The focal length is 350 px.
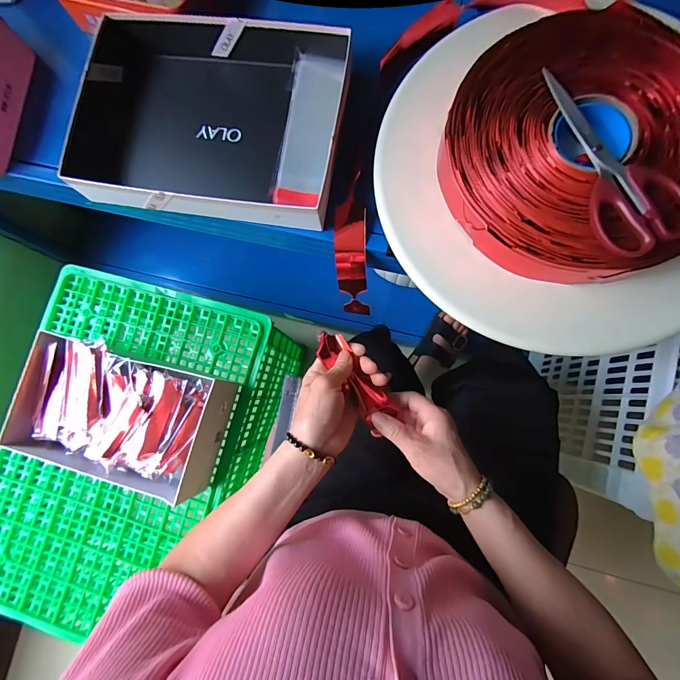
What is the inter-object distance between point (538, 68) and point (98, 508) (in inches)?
36.07

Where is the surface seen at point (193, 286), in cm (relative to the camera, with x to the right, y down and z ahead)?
(-43.9, -15.4, 103.6)

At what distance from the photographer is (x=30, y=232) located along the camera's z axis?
2.868 ft

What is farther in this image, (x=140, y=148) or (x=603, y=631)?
(x=140, y=148)

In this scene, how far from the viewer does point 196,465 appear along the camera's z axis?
54.0 centimetres

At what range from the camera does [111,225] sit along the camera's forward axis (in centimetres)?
90.9

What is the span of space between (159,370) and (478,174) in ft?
1.79

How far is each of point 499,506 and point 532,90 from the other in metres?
0.41

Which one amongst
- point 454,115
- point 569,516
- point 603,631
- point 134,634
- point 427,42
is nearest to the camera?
point 134,634

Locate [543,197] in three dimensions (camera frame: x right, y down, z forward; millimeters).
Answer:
(198, -138, 352)

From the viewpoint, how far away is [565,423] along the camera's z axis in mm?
665

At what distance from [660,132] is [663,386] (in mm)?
321

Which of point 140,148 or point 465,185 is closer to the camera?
point 465,185

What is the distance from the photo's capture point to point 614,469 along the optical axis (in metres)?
0.52

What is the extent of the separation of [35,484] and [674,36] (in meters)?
1.12

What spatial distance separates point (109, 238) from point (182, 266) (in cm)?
19.0

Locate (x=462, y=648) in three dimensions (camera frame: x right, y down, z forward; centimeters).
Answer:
(7.2, 18.4, 19.8)

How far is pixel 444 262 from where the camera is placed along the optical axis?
38.4 cm

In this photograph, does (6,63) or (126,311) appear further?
(126,311)

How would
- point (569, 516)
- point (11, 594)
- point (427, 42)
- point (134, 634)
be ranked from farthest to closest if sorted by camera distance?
point (11, 594) > point (569, 516) > point (427, 42) > point (134, 634)

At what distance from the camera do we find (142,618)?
248 mm

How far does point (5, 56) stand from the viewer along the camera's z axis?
44.8 cm

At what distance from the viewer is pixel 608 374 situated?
602 mm
